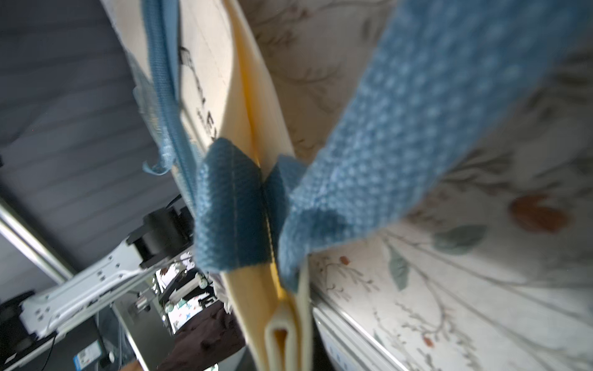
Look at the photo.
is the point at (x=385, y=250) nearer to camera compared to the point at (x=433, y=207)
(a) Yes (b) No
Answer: (b) No
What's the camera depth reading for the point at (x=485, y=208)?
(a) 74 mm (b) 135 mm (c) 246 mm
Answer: (a) 74 mm
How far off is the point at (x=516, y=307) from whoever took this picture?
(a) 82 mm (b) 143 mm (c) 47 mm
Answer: (a) 82 mm
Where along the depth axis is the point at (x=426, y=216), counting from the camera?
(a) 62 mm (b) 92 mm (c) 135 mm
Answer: (b) 92 mm
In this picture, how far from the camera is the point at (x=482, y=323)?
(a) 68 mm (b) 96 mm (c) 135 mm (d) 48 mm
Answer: (b) 96 mm
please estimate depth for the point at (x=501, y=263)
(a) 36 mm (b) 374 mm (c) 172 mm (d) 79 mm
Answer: (d) 79 mm
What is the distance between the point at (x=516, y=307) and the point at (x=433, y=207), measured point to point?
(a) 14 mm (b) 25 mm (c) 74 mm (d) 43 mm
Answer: (d) 43 mm
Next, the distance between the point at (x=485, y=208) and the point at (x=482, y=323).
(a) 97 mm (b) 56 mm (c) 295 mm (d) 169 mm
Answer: (b) 56 mm
